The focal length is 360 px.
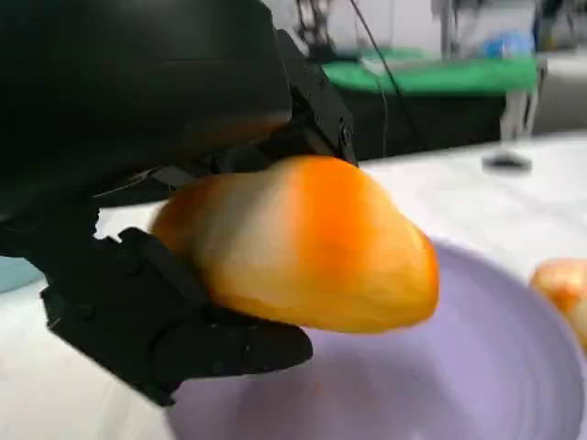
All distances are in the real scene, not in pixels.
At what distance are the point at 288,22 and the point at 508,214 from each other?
0.99 metres

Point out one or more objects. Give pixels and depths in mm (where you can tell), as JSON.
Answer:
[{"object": "bread", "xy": [308, 242]}, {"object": "plate", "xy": [476, 367], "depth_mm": 193}]

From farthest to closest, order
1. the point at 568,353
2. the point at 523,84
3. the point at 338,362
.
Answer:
the point at 523,84 > the point at 338,362 > the point at 568,353

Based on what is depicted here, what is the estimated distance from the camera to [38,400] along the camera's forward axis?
0.21 m

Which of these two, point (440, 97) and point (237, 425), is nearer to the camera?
point (237, 425)

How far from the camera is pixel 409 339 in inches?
8.58

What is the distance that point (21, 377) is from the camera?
22.3cm

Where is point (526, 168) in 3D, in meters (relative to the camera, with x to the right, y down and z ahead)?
(0.292, -0.068, 0.457)

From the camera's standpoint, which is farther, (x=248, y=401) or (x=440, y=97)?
(x=440, y=97)

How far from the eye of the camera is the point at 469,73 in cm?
68.8

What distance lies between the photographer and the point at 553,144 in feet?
1.77

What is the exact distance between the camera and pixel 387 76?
70.0 cm

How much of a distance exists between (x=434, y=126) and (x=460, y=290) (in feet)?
1.92

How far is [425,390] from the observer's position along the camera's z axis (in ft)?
0.60

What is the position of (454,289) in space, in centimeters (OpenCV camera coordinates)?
(10.2, 4.4, 23.4)

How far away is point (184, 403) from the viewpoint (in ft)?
0.57

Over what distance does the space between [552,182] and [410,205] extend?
180mm

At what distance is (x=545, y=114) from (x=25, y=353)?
0.97 metres
